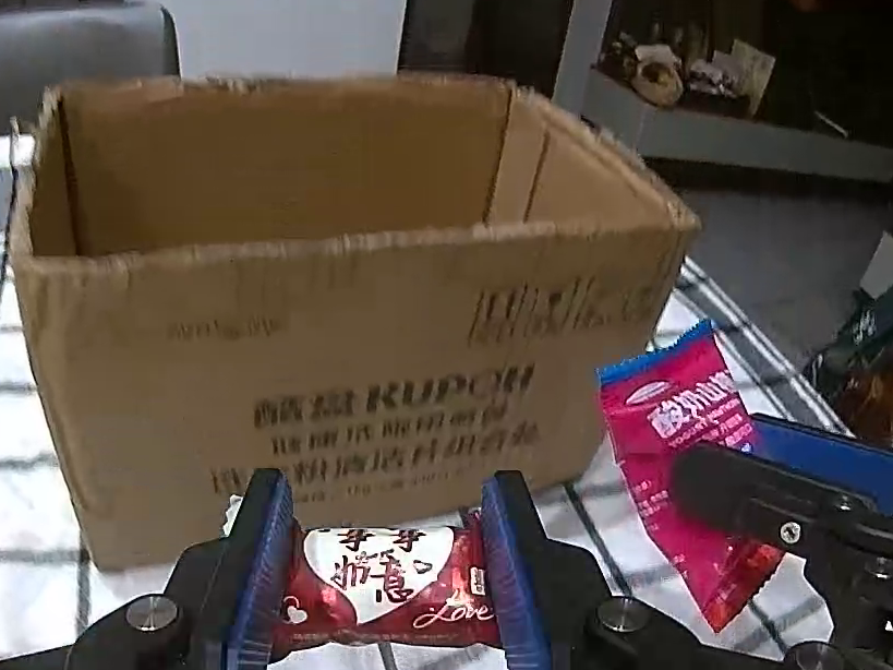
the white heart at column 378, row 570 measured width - 0.021m
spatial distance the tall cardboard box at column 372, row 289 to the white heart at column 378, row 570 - 0.098m
